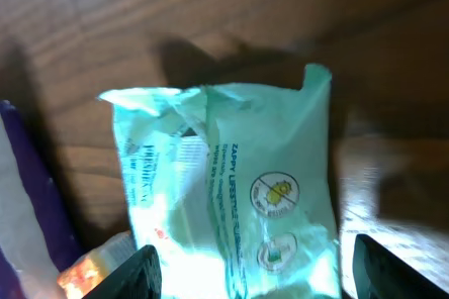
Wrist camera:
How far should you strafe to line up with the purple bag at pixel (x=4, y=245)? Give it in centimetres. 12.2 centimetres left to line up with the purple bag at pixel (x=4, y=245).
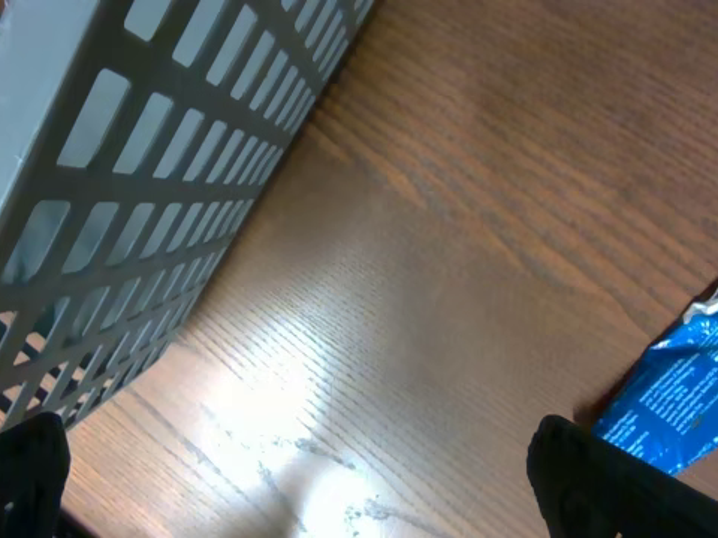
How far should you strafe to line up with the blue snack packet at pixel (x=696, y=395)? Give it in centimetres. 22.9 centimetres right to line up with the blue snack packet at pixel (x=696, y=395).
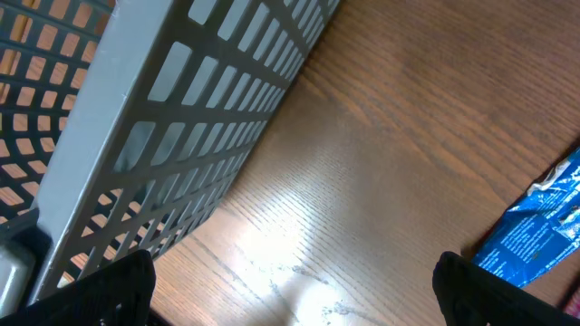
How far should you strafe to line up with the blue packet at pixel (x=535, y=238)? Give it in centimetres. 22.9 centimetres right to line up with the blue packet at pixel (x=535, y=238).
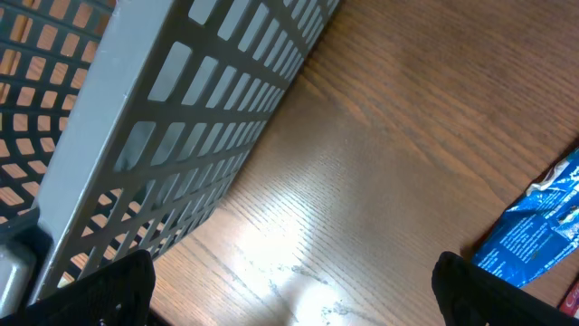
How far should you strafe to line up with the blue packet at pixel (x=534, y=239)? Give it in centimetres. 23.0 centimetres right to line up with the blue packet at pixel (x=534, y=239).
